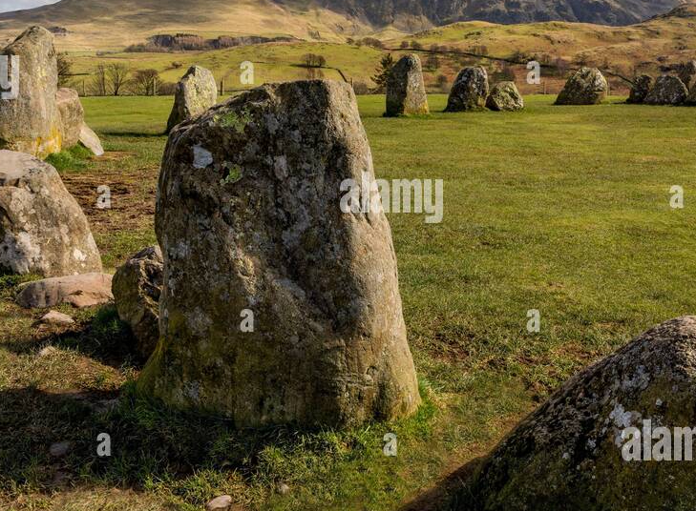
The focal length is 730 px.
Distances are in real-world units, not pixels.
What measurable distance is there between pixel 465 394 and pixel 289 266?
9.25 ft

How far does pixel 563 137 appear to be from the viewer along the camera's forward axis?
96.7 ft

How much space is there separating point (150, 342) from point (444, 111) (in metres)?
32.6

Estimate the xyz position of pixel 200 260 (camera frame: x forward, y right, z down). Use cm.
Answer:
(714, -142, 5)

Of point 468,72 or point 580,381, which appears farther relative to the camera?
point 468,72

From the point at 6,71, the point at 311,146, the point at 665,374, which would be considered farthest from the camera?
the point at 6,71

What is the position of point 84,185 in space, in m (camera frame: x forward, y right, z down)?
(19.72, -6.98, -1.88)

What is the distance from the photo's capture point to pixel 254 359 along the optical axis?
23.5 feet

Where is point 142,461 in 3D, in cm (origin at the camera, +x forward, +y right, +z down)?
(694, -191, 193)

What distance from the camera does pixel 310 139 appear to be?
703 cm

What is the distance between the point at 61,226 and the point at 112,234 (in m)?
2.74

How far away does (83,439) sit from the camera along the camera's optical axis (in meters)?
7.31

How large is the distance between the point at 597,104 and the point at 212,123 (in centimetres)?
4024

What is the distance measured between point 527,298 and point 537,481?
241 inches

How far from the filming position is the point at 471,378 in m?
8.82

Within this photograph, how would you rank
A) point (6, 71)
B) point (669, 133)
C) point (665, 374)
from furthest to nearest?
point (669, 133)
point (6, 71)
point (665, 374)

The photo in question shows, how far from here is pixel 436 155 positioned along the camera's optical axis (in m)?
24.8

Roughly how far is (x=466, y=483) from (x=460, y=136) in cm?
2440

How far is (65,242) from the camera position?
1237cm

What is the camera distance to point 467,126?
107 feet

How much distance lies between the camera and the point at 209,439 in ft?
23.4

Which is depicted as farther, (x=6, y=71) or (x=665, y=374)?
(x=6, y=71)

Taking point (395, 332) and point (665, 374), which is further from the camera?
point (395, 332)
